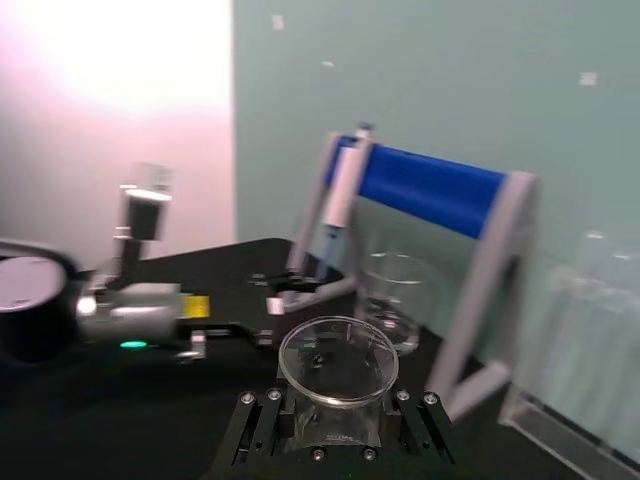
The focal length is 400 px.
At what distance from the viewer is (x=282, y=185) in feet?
2.953

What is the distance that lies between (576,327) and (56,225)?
1024 mm

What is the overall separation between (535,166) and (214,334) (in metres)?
0.385

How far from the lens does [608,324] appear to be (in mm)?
395

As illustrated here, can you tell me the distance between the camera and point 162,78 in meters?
0.921

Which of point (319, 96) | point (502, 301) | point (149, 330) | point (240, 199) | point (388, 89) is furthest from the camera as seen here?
point (240, 199)

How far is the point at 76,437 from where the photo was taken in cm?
38.1

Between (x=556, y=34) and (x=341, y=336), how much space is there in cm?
40.9

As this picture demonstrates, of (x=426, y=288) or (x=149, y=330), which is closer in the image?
(x=149, y=330)

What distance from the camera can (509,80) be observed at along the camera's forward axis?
44.3cm

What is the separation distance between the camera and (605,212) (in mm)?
387

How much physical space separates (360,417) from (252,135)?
0.911 metres

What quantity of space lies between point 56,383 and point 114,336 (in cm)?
17.8

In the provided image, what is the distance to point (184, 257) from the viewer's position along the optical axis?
76.8 centimetres

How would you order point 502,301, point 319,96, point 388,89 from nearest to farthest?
1. point 502,301
2. point 388,89
3. point 319,96

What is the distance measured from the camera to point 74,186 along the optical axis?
2.964 ft

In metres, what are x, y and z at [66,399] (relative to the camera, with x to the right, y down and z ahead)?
(-0.273, 0.173, 0.424)

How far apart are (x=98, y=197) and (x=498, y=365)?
91.2cm

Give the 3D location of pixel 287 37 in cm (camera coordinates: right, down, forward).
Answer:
(-6.0, -40.5, 78.3)

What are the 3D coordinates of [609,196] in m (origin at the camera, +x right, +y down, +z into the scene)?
(0.286, -0.043, 0.382)

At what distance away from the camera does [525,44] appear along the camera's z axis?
42.1 cm

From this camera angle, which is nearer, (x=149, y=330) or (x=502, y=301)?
(x=149, y=330)

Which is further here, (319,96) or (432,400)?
(319,96)
